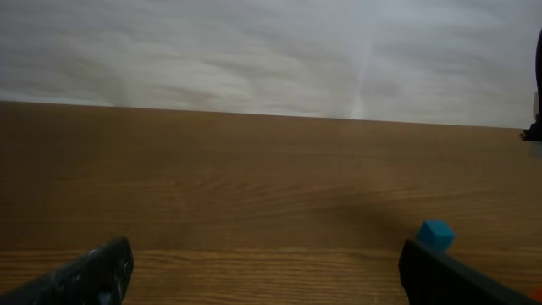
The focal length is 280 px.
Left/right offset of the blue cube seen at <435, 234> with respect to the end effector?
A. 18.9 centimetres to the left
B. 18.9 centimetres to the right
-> B. 18.9 centimetres to the right
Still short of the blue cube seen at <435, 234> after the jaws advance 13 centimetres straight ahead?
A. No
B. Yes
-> B. Yes
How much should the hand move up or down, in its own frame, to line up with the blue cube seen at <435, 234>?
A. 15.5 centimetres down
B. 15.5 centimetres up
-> A. 15.5 centimetres down
